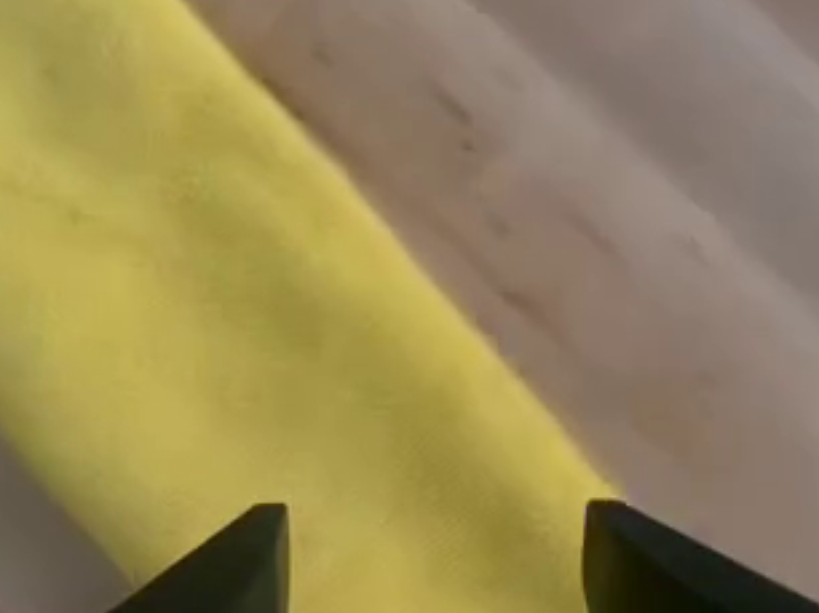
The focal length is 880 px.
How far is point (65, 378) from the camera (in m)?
0.189
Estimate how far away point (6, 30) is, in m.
0.193
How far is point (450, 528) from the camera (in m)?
0.188
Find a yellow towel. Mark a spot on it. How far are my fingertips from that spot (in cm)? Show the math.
Where the fingertips would meet: at (448, 539), depth ≈ 10.9 cm
Yellow towel: at (137, 263), depth ≈ 19.2 cm
Ahead = object depth − fingertip depth = 19.2 − 10.9 = 8.3 cm
Right of the fingertips ≈ -6.0 cm
Down from the fingertips ≈ -4.6 cm
Distance = √(ahead² + right² + down²) = √(8.3² + (-6.0)² + (-4.6)²) = 11.2 cm
